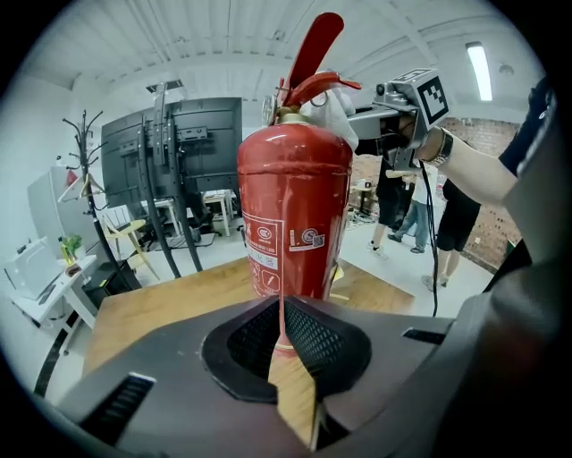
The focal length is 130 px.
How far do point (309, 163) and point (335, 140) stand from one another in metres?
0.033

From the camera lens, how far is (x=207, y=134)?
75.4 centimetres

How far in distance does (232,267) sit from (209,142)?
0.835 m

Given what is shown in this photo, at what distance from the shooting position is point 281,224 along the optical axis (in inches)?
4.46

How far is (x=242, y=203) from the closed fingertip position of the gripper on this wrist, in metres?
0.094

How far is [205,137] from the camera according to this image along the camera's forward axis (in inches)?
27.26

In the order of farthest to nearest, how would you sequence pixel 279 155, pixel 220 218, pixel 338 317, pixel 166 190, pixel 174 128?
pixel 220 218
pixel 166 190
pixel 174 128
pixel 279 155
pixel 338 317

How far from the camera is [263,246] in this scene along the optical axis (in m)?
0.130

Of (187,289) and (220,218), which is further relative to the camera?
(220,218)

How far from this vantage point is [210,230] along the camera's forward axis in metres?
2.521

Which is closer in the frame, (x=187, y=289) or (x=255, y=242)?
(x=255, y=242)

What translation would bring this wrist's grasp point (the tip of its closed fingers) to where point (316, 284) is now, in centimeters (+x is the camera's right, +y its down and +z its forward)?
(3.1, 1.3, 3.0)

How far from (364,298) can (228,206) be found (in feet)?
10.344

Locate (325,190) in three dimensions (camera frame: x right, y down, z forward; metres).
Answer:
(0.036, -0.027, 0.104)

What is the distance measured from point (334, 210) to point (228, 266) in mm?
528

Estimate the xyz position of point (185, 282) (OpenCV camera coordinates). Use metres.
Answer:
(-0.362, 0.219, 0.425)

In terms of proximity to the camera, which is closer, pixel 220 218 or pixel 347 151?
pixel 347 151

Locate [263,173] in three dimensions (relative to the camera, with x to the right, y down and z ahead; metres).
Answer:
(-0.015, -0.041, 0.104)

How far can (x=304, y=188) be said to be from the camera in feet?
0.332

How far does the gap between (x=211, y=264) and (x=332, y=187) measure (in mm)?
1926

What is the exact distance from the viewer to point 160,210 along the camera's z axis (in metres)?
2.288

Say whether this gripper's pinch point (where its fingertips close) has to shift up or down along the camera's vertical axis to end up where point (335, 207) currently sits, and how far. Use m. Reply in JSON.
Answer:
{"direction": "up", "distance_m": 0.069}

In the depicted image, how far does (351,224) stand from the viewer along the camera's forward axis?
2788mm

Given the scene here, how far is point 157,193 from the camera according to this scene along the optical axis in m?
0.731

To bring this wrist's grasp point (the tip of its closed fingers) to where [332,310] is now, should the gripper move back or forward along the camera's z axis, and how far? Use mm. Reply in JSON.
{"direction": "back", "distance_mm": 41}

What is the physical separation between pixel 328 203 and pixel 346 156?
4.5cm

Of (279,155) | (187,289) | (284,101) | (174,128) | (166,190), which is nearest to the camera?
(279,155)
